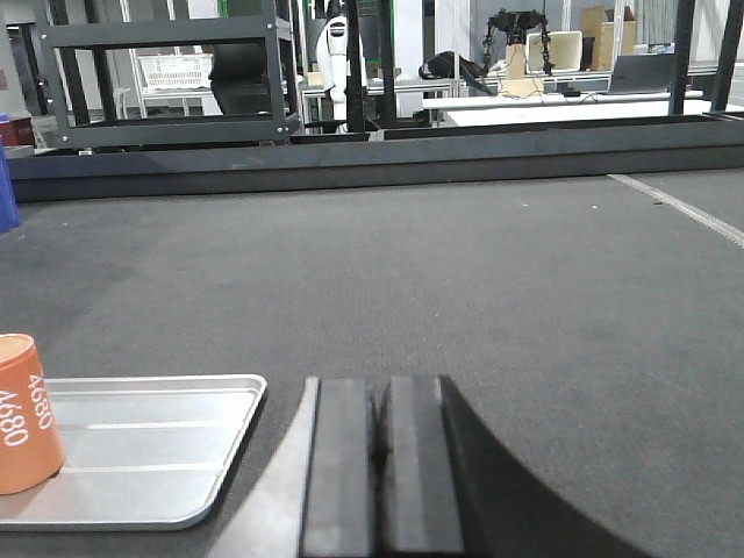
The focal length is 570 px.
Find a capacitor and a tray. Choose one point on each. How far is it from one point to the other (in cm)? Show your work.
Capacitor: at (26, 412), depth ≈ 33.3 cm
Tray: at (141, 455), depth ≈ 36.2 cm
Difference in the image plane ≈ 6.5 cm
Depth difference = 36.2 - 33.3 = 2.9 cm
Distance = √(difference in the image plane² + depth difference²) = √(6.5² + 2.9²) = 7.1 cm
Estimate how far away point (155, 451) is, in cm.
36.4
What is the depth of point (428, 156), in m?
1.02
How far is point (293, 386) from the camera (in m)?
0.43
